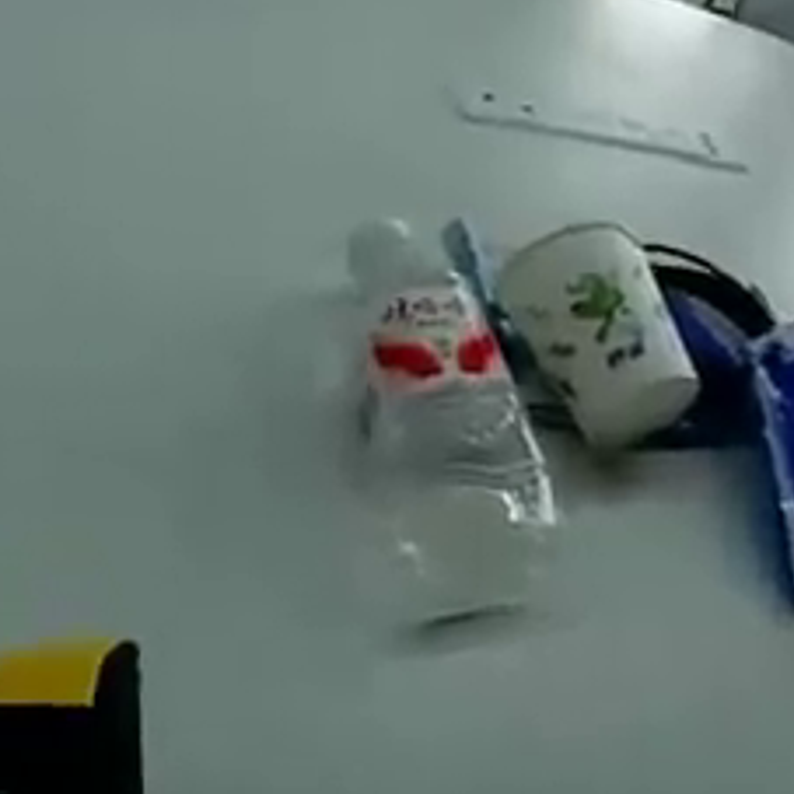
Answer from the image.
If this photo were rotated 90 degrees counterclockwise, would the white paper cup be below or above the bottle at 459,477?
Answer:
above
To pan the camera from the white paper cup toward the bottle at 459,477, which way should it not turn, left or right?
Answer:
right
